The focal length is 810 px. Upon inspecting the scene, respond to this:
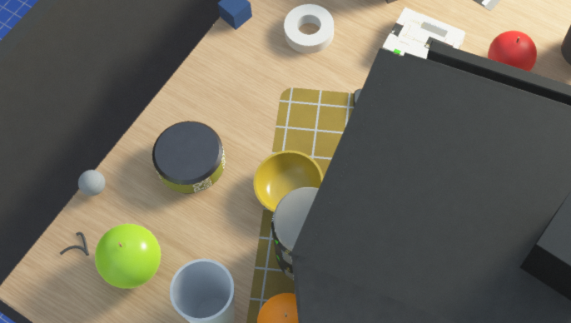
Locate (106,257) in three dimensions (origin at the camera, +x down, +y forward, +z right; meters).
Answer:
(0.105, 0.884, -0.194)

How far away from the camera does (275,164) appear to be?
0.98m

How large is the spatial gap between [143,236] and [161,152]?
0.12 meters

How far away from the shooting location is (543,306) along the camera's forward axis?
0.45 m

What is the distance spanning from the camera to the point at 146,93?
1.27 meters

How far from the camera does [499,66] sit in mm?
700

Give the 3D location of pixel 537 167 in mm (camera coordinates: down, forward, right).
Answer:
(4, 484, 152)

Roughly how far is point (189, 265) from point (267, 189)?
176mm

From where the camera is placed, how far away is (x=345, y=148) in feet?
1.62

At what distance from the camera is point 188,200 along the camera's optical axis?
0.98m

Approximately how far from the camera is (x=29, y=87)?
1.00 metres

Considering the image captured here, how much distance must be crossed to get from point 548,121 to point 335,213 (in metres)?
0.15

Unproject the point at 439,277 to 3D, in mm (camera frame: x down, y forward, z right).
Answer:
(66, 457, 88)

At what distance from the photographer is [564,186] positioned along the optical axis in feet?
1.57

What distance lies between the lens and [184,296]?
0.86 metres
